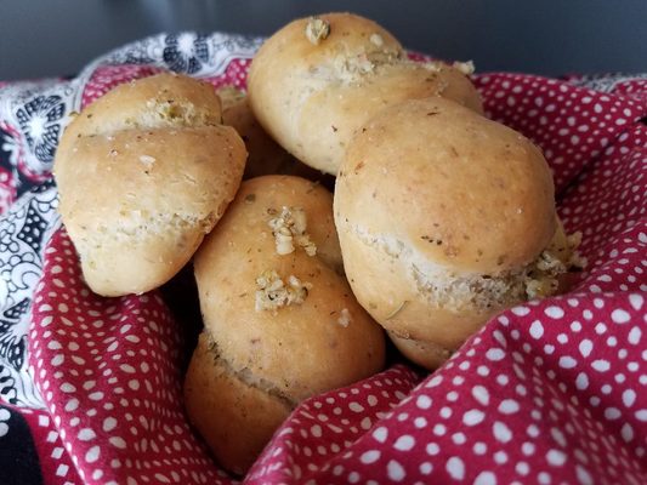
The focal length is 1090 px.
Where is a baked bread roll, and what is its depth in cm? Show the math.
Position in the image: (272, 317)
Endpoints: (243, 472), (299, 178)
Size in pixels = sqrt((299 - 243)**2 + (472 - 178)**2) = 299 px
Real size ~ 10.0 cm
Distance from the camera = focal length * real size / size in pixels = 1090 * 10.0 / 299 = 36.5 cm
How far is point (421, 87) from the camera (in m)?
0.39
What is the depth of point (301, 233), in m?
0.38
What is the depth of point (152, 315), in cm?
38.6
